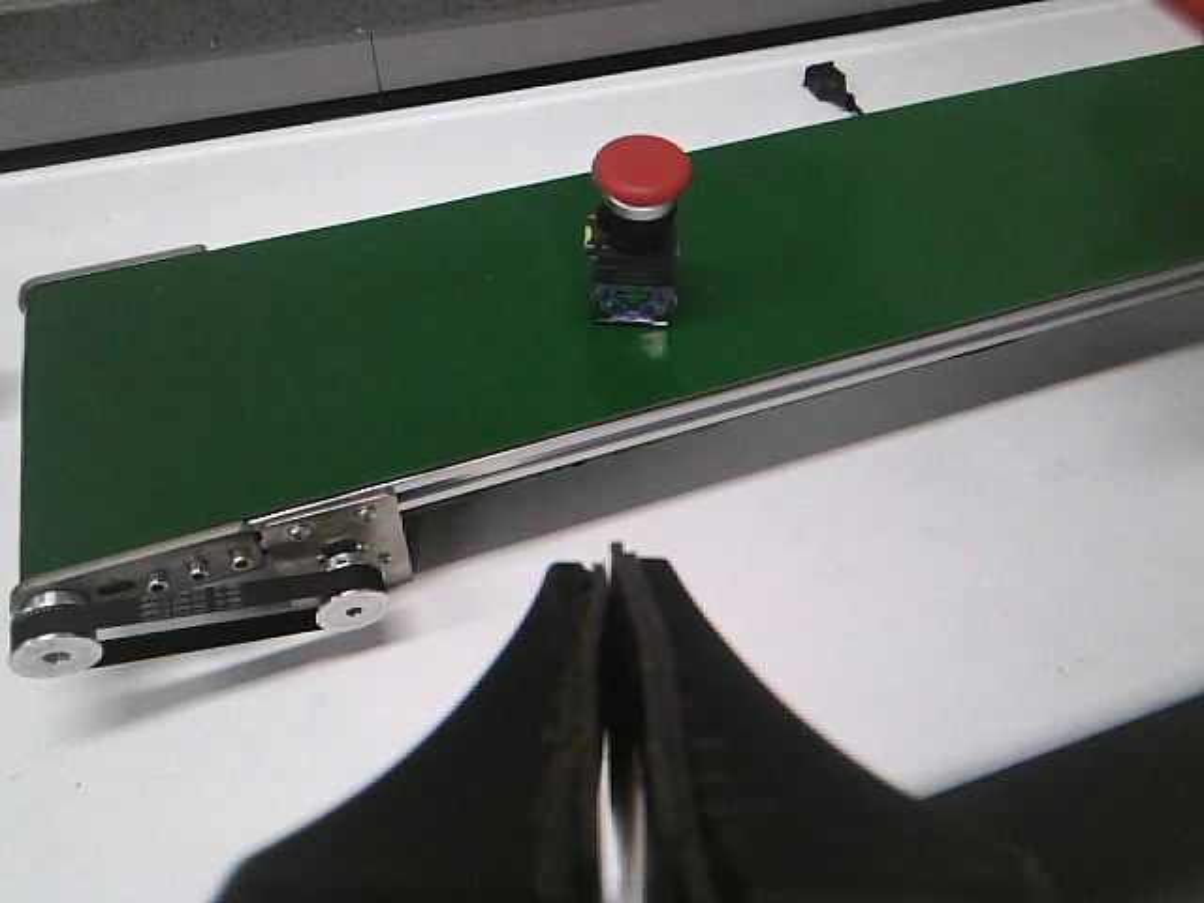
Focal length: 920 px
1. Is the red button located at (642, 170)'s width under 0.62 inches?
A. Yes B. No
B
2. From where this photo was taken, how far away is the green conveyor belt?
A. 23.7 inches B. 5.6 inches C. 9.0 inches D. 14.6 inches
D
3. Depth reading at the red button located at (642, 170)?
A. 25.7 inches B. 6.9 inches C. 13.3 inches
C
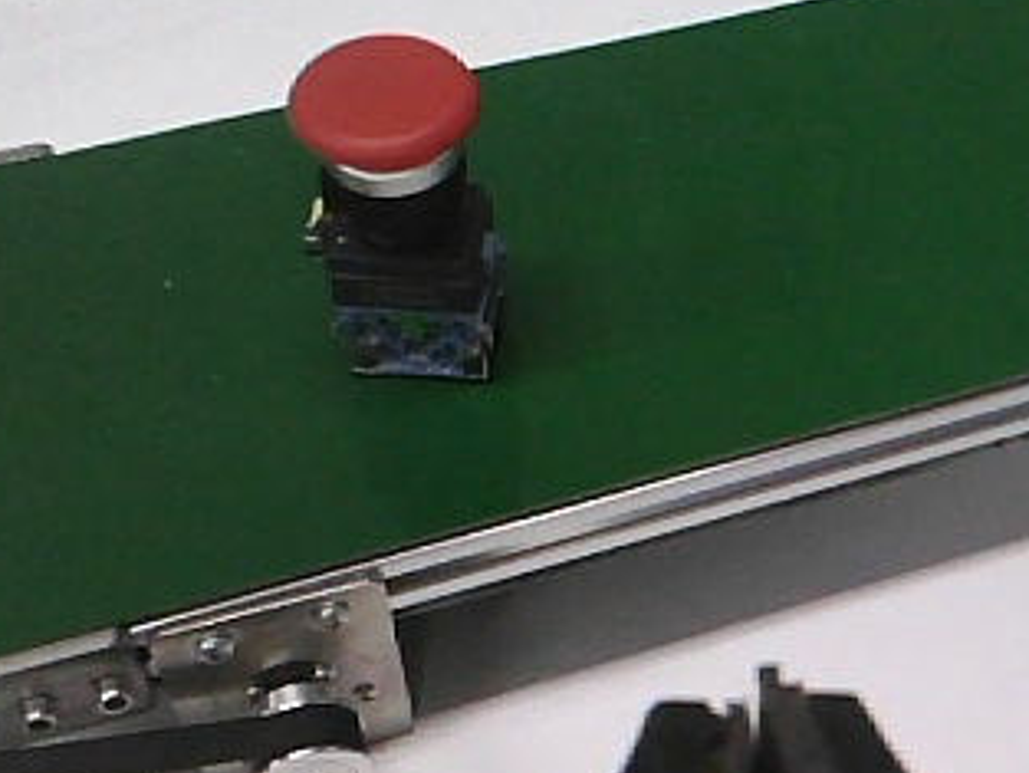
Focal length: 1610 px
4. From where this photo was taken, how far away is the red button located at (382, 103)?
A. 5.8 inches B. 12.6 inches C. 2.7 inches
B
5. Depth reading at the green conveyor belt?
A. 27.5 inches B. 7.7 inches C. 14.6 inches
C
